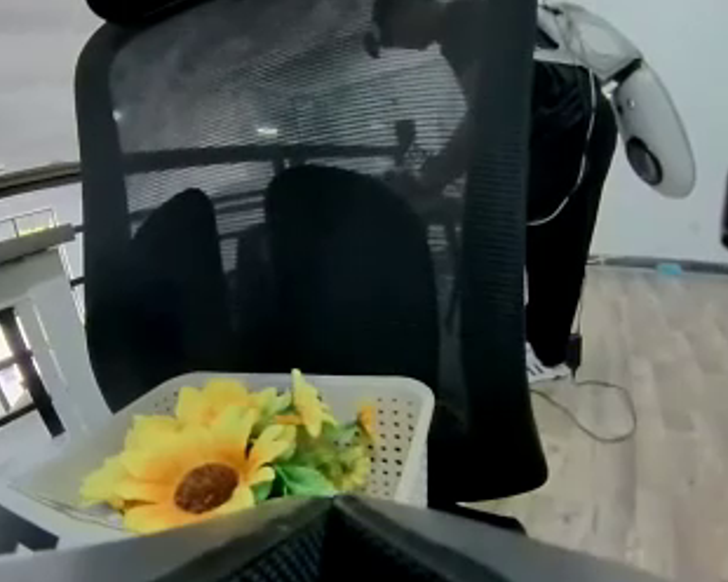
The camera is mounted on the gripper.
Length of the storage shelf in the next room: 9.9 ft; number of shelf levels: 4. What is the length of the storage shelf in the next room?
9.9 ft
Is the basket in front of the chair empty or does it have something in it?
It has yellow flowers with some green leaves in it.
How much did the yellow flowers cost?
I can't tell their price from the photo.
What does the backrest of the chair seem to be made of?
Black mesh in a dark frame.
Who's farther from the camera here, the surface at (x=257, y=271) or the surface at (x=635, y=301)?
the surface at (x=635, y=301)
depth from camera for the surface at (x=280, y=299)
28.4 cm
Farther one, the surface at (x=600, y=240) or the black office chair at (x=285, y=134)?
the surface at (x=600, y=240)
